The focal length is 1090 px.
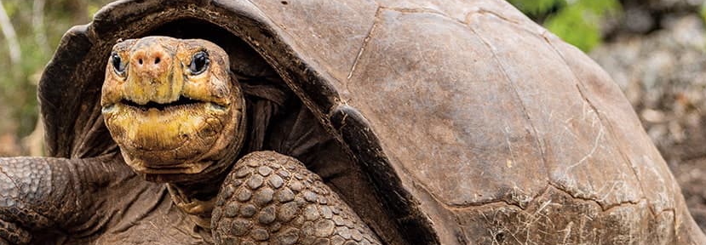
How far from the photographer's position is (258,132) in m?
2.44

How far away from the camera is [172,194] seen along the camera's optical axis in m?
2.49

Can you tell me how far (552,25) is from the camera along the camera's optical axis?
10200mm

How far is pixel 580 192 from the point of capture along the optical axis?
2.58 m

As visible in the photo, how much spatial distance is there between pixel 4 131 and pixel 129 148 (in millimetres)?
5815

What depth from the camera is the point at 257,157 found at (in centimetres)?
222

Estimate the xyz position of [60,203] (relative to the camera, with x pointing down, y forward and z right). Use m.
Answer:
(0.19, 2.55, -0.70)

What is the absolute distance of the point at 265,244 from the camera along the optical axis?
2.19 m

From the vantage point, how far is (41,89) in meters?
2.71

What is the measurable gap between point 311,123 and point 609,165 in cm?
76

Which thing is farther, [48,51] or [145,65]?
[48,51]

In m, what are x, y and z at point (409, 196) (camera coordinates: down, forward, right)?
(0.15, 2.27, 0.12)

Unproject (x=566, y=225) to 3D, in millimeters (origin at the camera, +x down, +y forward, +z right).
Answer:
(237, 2555, 490)

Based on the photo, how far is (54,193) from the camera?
2528mm

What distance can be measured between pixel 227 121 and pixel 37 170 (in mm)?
557

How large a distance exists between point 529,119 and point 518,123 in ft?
0.14

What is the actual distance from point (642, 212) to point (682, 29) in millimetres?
9287

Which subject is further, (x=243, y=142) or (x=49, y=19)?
(x=49, y=19)

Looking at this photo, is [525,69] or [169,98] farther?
[525,69]

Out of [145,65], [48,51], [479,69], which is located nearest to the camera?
[145,65]

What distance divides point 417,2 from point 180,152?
2.52 feet

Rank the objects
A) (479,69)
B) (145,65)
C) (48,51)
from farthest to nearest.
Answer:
(48,51)
(479,69)
(145,65)

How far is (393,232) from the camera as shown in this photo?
2.36 metres
